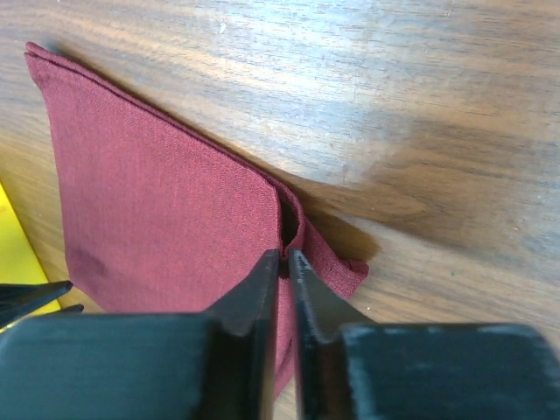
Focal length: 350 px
Which is the closer of the two, the point at (332, 77) or the point at (149, 86)? point at (332, 77)
How much more distant than the point at (363, 335) is the point at (62, 248)? Use m. Leave out the unit. 0.345
Compare the depth of the point at (528, 205) and the point at (226, 192); which is closer to the camera? point at (528, 205)
Next, the distance between the point at (62, 248) and the point at (363, 335). Use m. Leave out the unit. 0.431
How far apart are the point at (528, 205) and the point at (226, 192) in real space, point to point? Use m. Leave out the unit. 0.146
Quick one: depth of the point at (203, 120)? Use m. Leave out the unit. 0.188
How far apart, point to point, are the point at (332, 77) and the point at (149, 86)? Use m. Leave out the unit. 0.114
